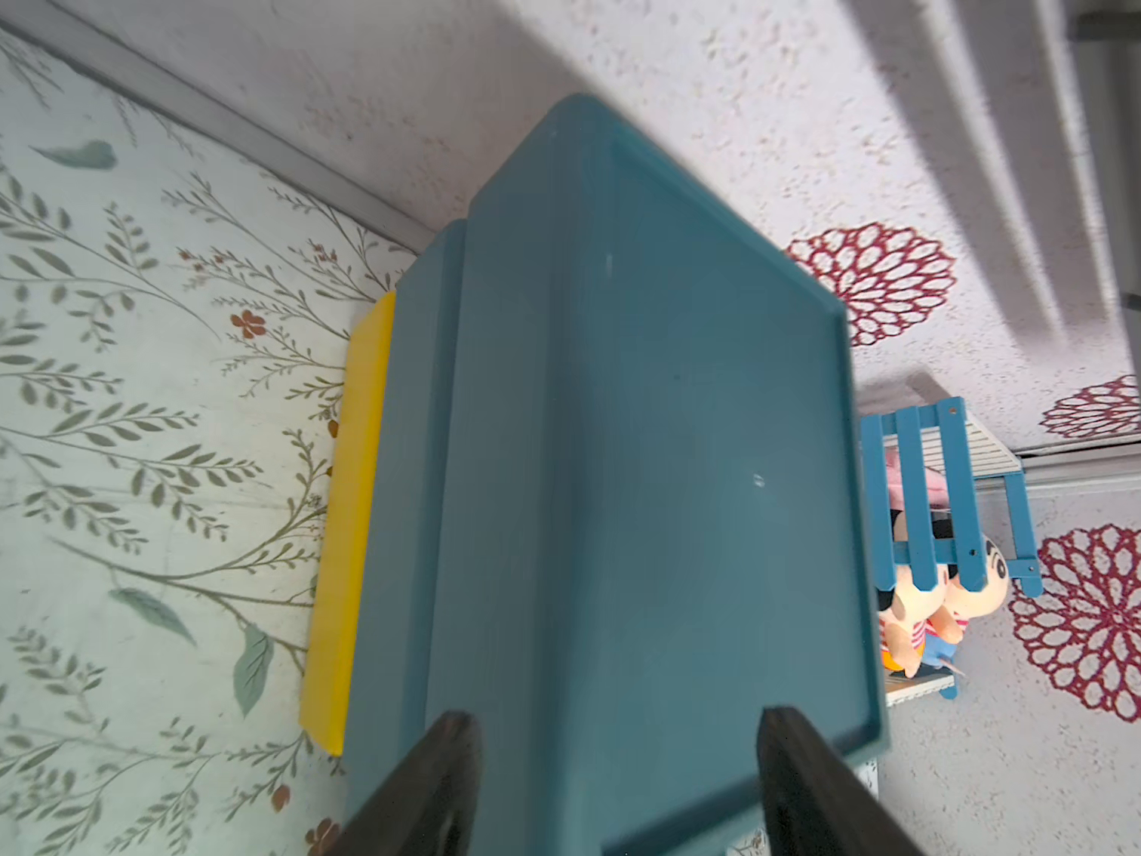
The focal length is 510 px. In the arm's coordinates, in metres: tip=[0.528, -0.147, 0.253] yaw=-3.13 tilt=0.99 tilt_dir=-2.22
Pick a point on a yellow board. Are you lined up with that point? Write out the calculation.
Yellow board: pixel (358, 435)
Spot straight below the gripper: (548, 709)
Error right in the picture ≈ -0.005 m
Error up in the picture ≈ 0.093 m
Picture right, in the arm's axes = (cos(yaw), sin(yaw)) = (cos(-3.13), sin(-3.13)) = (-1.000, -0.012)
Picture up, in the arm's axes = (-sin(yaw), cos(yaw)) = (0.012, -1.000)
Move = error right · picture right + error up · picture up = -0.005 · (-1.000, -0.012) + 0.093 · (0.012, -1.000) = (0.006, -0.093) m
Goal = tip + move = (0.528, -0.147) + (0.006, -0.093) = (0.534, -0.240) m
Length of the move = √(0.006² + (-0.093)²) = 0.093 m
Lined up (within 0.02 m)? 0.093 ≥ 0.02, so no
